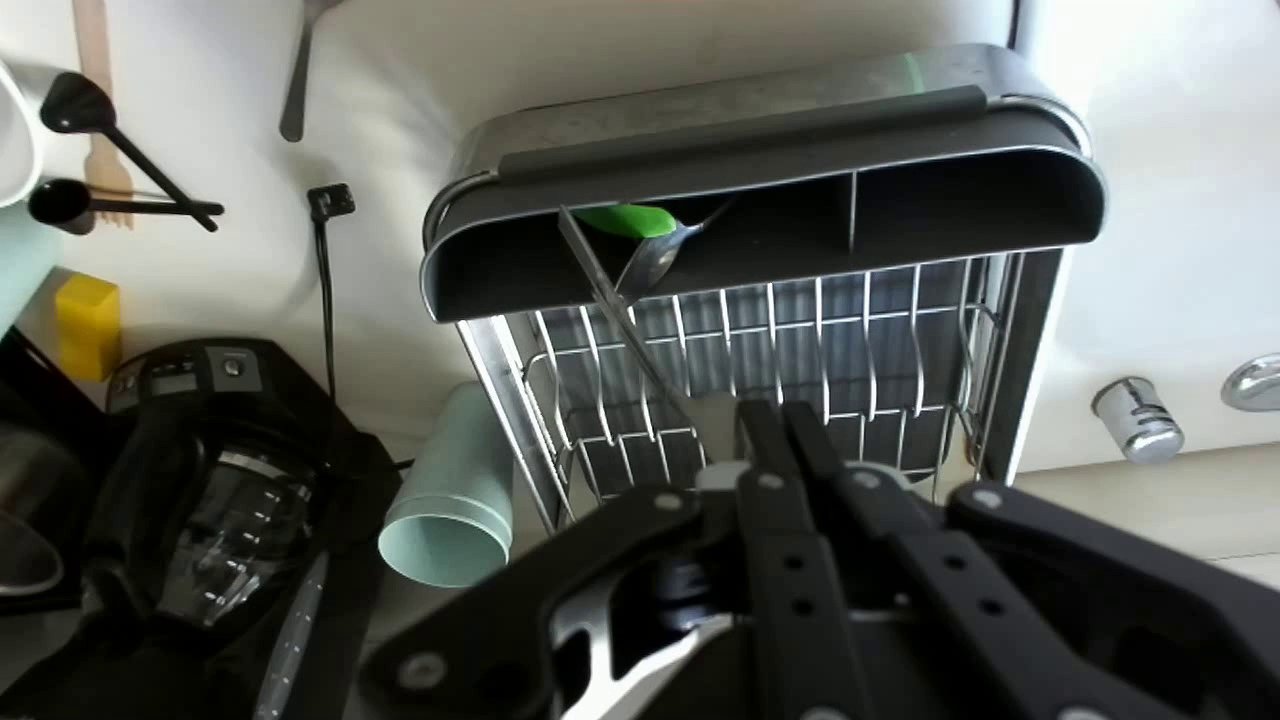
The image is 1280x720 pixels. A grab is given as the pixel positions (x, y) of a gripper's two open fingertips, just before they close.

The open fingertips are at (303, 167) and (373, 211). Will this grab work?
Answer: Yes

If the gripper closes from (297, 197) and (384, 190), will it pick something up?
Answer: Yes

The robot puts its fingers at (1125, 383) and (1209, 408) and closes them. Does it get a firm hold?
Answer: No

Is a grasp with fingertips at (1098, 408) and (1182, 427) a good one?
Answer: Yes

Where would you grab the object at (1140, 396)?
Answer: [[1095, 437], [1179, 400]]

